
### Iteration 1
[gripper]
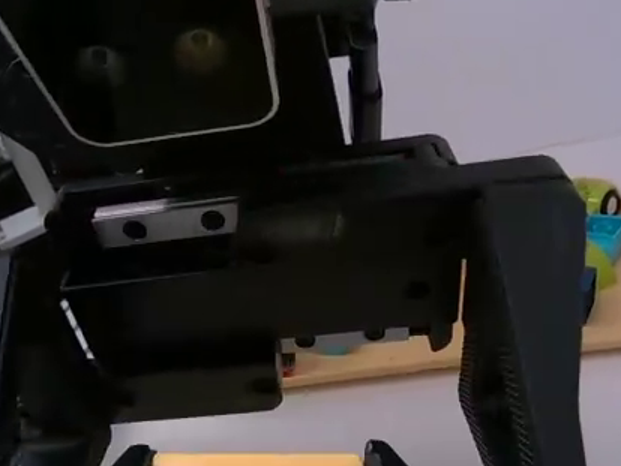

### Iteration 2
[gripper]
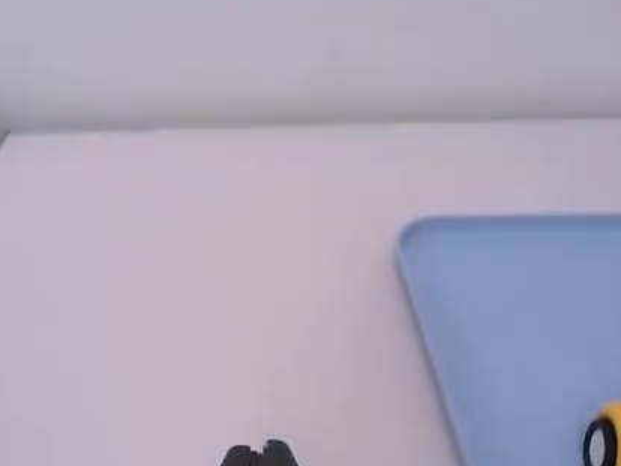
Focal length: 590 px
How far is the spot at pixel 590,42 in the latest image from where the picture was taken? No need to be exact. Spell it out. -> fifty-six centimetres
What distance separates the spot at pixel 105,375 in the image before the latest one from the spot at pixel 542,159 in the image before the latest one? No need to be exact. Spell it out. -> twelve centimetres
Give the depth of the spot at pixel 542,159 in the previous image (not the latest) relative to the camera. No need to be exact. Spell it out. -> thirteen centimetres
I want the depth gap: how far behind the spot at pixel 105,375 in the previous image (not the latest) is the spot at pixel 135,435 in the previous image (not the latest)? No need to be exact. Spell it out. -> thirty-three centimetres
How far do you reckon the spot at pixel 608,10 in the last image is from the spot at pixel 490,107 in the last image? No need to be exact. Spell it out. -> twelve centimetres
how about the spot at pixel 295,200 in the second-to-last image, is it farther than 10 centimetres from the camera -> yep
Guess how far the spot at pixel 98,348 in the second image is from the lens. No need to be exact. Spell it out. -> thirty-two centimetres
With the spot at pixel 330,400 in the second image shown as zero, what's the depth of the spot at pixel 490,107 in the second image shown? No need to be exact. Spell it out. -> twenty-eight centimetres
